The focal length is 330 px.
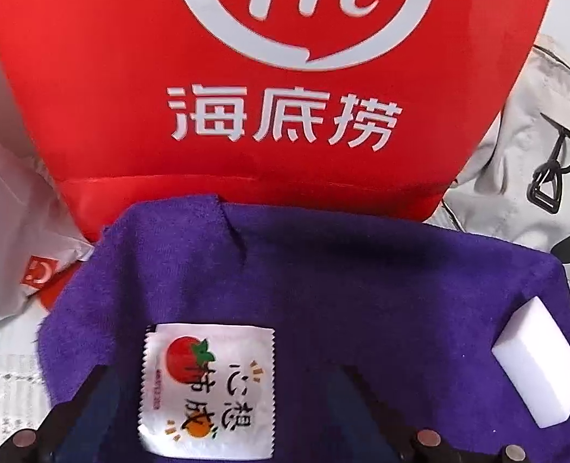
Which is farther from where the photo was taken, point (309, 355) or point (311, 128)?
point (309, 355)

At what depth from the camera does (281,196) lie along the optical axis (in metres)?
0.17

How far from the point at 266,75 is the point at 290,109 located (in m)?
0.02

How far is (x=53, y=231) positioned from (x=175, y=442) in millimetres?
139

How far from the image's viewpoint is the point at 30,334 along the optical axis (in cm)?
13.6

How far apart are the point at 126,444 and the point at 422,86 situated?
19.3 centimetres

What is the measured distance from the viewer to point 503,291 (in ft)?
0.69

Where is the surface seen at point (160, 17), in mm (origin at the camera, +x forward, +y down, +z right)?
(87, -72, -35)

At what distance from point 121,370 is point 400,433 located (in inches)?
4.31

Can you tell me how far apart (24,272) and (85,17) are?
0.462ft

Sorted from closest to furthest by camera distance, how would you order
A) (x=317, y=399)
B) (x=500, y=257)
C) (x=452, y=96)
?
(x=452, y=96), (x=317, y=399), (x=500, y=257)

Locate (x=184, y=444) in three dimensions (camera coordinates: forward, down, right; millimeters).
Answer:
(118, 92, -41)

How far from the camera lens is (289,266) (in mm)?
185

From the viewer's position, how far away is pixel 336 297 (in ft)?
0.60

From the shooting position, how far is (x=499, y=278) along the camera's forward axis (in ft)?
0.69

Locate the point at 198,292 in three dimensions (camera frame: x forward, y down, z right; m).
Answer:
(0.159, 0.030, -0.043)

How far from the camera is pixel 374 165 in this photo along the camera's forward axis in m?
0.16

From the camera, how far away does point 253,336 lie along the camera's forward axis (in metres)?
0.16

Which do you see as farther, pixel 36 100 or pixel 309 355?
pixel 309 355

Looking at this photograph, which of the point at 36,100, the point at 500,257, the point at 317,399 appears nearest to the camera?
the point at 36,100

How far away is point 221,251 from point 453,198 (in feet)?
0.65

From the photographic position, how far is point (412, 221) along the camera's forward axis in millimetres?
189

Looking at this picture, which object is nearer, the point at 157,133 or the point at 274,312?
the point at 157,133
